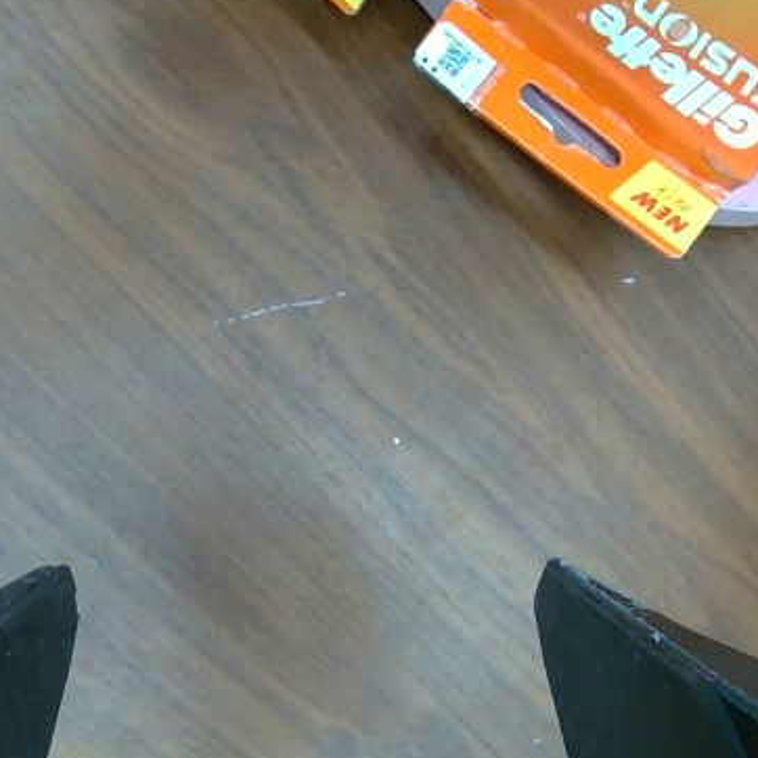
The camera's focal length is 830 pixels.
Measure the sideways offset of the orange Gillette Fusion pack at (652, 82) from the jaws. (in inches) Count right as positive.
=> 3.8
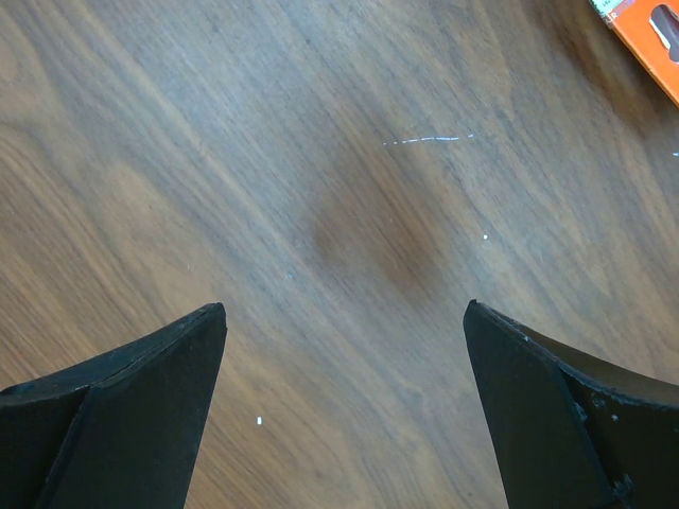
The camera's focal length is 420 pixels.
Measure the sideways offset of the orange Gillette Fusion pack from the jaws. (in inches) Positive means right.
=> 4.4
